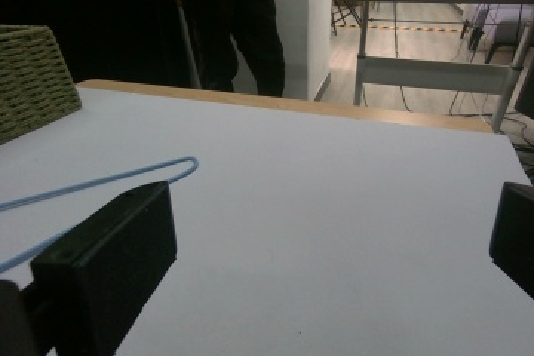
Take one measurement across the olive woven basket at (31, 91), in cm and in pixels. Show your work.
Real span ≈ 13.4 cm
Opposite edges: (34, 27), (34, 128)
Span in the image = 128 − 27 = 101 px
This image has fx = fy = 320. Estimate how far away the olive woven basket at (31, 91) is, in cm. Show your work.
Distance from the camera = focal length × real span / span in the image = 320 × 13.4 / 101 = 42.5 cm
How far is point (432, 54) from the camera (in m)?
3.018
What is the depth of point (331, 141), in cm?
41.4
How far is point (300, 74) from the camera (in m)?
1.763
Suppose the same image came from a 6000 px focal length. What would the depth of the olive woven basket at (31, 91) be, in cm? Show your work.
Distance from the camera = focal length × real span / span in the image = 6000 × 13.4 / 101 = 796.0 cm
